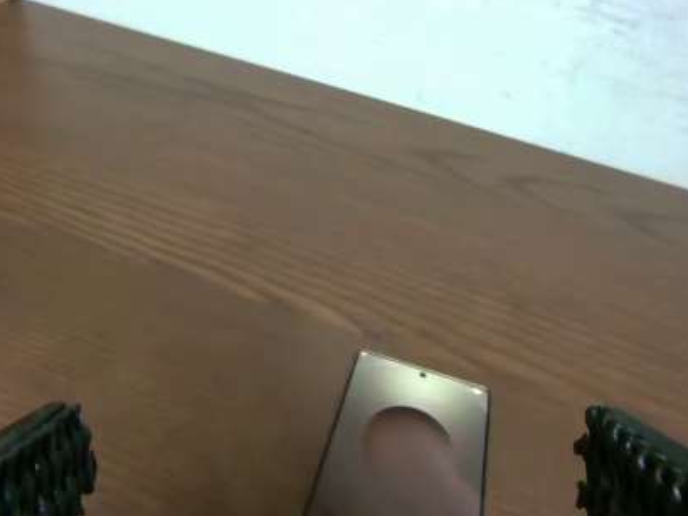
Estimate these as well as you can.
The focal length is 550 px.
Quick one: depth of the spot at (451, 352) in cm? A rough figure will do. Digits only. 33
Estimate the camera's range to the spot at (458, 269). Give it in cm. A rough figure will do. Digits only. 40
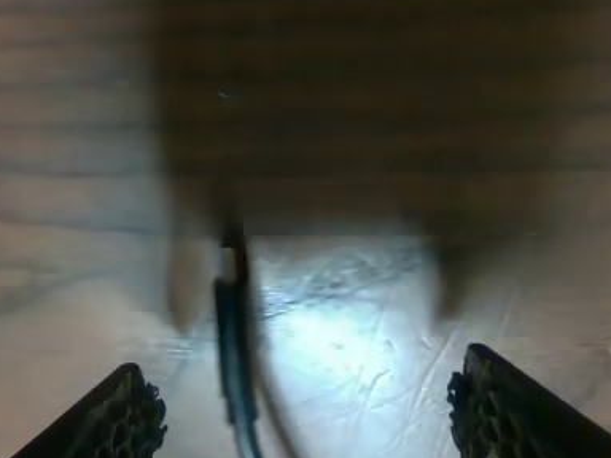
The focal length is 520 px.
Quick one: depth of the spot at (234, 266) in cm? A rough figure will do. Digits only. 10
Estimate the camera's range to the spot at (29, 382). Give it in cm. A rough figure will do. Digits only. 12
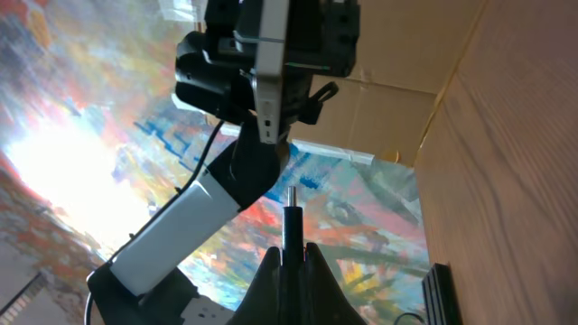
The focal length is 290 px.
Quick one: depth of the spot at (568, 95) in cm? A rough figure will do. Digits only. 30
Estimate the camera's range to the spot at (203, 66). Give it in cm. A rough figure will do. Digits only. 26
